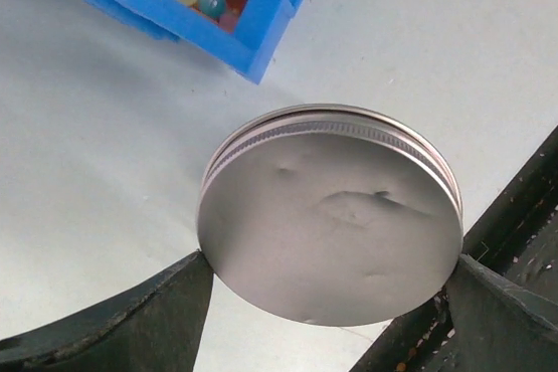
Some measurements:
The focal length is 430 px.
required jaw opening for the round metal lid near (329, 209): 77 mm
the round metal lid near (329, 209) depth estimate: 124 mm
